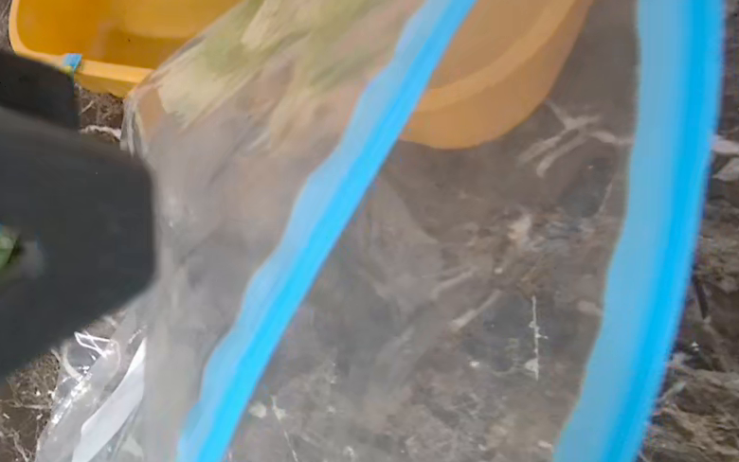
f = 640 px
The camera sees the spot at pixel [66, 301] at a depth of seven centimetres.
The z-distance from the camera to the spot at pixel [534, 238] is thirty-two centimetres.
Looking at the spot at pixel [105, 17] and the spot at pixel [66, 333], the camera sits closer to the spot at pixel [66, 333].
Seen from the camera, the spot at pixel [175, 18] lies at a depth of forty-five centimetres.
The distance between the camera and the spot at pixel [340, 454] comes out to thirty-one centimetres.
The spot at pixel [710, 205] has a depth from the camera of thirty-one centimetres.
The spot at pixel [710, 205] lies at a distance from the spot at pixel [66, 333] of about twenty-nine centimetres.
